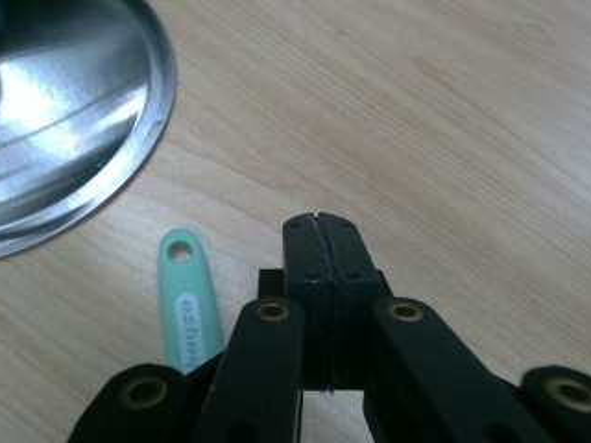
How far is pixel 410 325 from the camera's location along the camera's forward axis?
0.069 m

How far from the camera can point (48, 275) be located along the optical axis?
0.125 metres

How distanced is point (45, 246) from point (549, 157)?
7.77 inches

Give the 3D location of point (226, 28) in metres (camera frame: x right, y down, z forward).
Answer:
(-0.030, -0.083, 0.172)

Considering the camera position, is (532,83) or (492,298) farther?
(532,83)

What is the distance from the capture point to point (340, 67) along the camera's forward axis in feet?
0.568

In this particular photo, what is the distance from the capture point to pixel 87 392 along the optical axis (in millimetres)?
115

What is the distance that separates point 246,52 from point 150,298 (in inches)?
4.25

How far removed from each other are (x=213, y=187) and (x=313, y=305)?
0.079 m

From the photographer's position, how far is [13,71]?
0.143 meters

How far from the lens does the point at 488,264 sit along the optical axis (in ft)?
0.490

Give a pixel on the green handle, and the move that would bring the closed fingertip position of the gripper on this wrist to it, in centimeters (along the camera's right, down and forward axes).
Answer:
[189,299], offset (-3.8, 1.6, 1.0)

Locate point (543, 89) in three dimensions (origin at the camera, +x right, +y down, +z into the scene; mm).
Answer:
(113, -60, 186)

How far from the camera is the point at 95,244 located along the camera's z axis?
131 mm

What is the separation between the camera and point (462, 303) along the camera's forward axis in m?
0.143

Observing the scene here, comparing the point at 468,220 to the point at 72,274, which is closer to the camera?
the point at 72,274

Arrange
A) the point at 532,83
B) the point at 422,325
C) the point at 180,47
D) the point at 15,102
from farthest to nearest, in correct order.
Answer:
the point at 532,83 → the point at 180,47 → the point at 15,102 → the point at 422,325

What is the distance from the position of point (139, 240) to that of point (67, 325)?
0.034 metres
